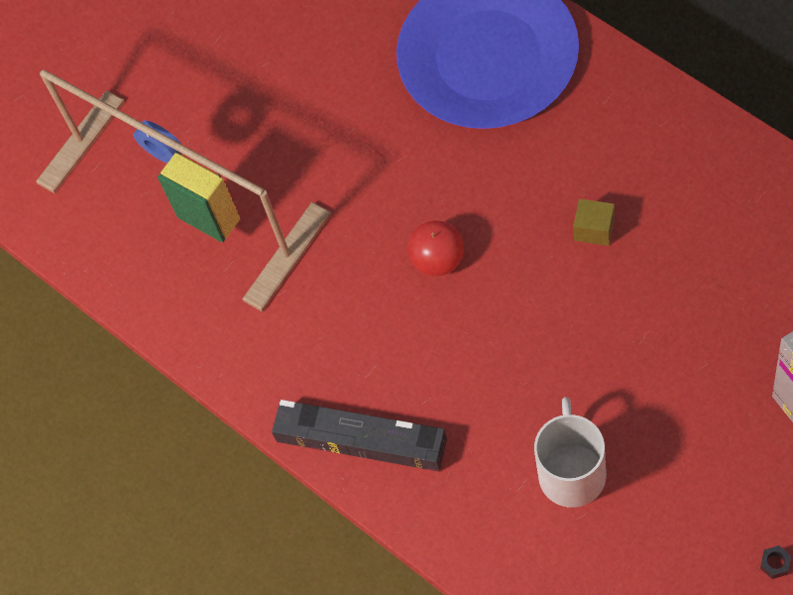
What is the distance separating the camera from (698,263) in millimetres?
2461

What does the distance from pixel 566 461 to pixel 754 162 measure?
47.1cm

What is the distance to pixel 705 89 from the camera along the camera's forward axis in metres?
2.561

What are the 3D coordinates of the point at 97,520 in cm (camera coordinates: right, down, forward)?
(-50.0, 37.3, 328.3)

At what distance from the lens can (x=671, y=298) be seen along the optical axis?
2445mm

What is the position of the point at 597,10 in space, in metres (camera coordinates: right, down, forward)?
(0.306, -0.437, 2.986)

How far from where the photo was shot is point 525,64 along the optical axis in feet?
8.539

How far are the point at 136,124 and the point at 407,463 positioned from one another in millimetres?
535

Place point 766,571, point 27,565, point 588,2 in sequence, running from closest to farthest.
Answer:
1. point 766,571
2. point 588,2
3. point 27,565

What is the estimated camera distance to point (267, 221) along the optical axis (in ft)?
8.388

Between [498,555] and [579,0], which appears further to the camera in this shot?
[579,0]

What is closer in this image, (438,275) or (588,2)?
(438,275)

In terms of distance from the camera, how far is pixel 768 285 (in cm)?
243.8

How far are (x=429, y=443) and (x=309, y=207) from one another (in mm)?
376

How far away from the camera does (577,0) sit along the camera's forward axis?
9.863 ft

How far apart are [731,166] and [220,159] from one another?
2.193ft

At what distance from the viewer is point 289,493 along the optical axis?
326.2cm
